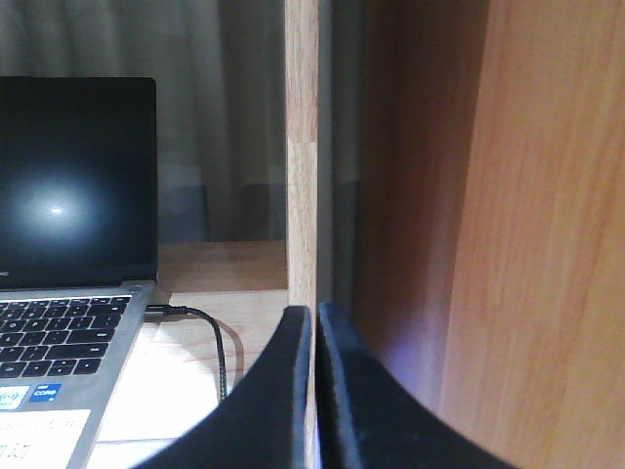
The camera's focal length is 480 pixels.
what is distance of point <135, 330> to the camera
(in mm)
421 millimeters
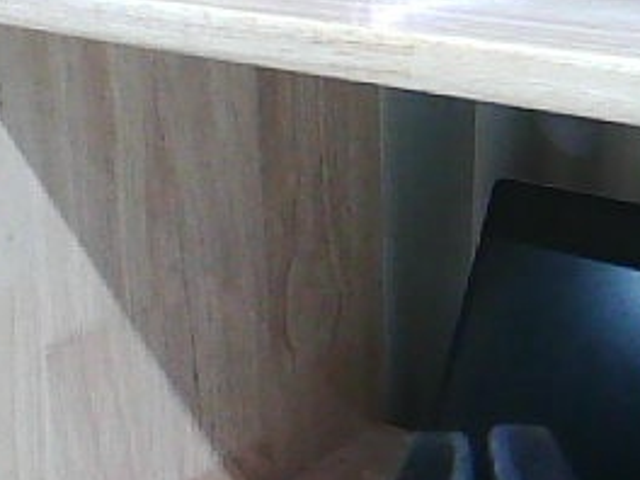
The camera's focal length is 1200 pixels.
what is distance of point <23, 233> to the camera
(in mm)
582 millimeters
